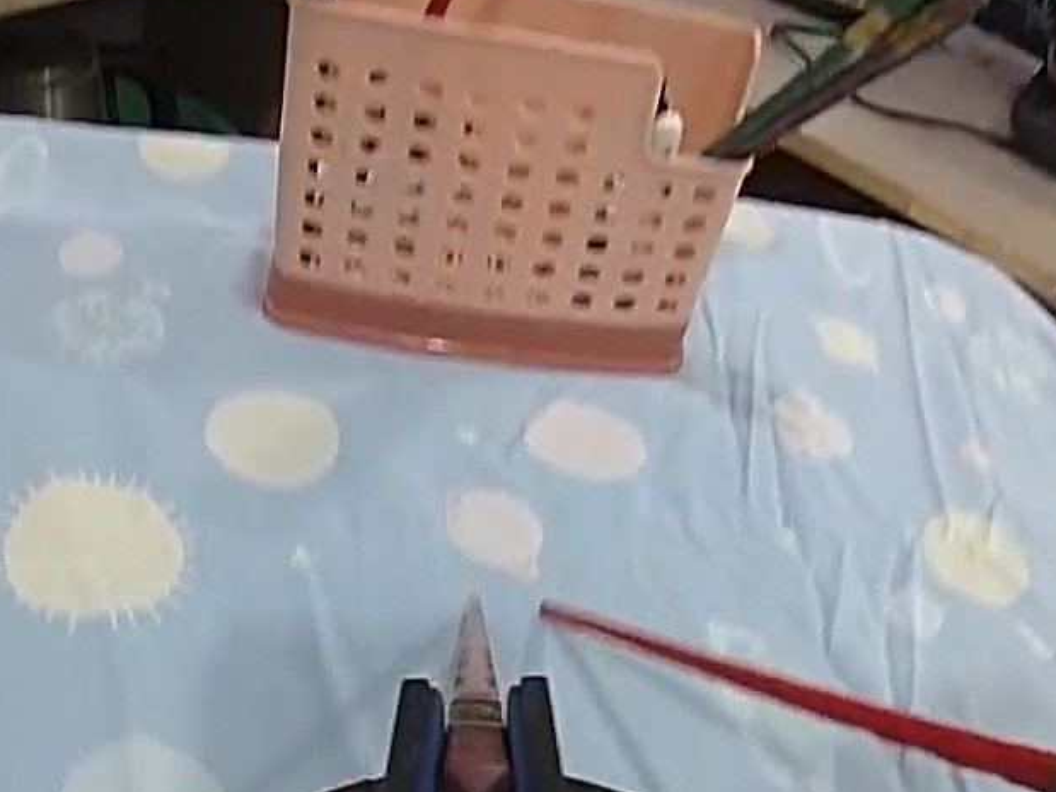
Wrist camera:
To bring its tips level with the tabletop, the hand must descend 153 millimeters.
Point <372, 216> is 55 millimeters above the tabletop.
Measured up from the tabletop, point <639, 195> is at 86 millimeters.
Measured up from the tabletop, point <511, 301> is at 27 millimeters.
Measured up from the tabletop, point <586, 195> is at 82 millimeters.
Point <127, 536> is 0 millimeters above the tabletop.
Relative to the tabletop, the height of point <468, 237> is 53 millimeters.
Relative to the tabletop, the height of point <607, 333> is 15 millimeters.
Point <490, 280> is 35 millimeters above the tabletop.
